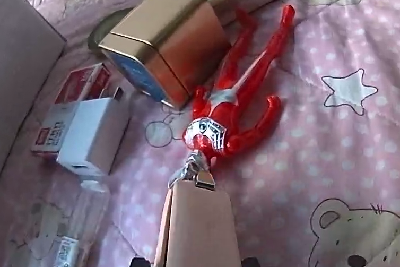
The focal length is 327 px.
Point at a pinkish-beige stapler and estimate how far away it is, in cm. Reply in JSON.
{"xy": [201, 250], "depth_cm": 11.1}
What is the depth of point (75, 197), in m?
0.186
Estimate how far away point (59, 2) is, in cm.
34.9
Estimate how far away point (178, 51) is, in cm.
15.6
